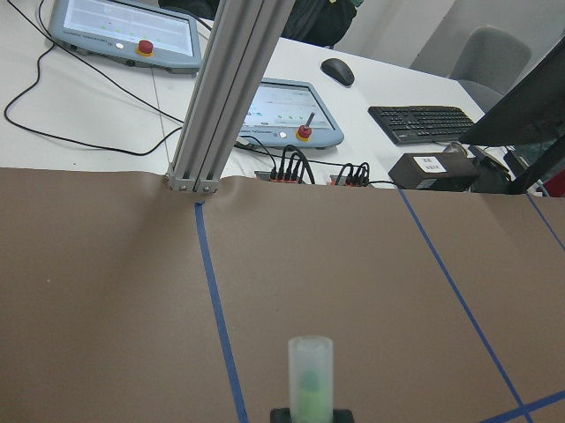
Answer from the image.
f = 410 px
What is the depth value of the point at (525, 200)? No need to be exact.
0.98 m
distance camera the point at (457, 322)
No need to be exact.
0.62 m
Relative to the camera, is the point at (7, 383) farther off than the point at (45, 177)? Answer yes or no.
no
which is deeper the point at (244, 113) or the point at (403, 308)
the point at (403, 308)
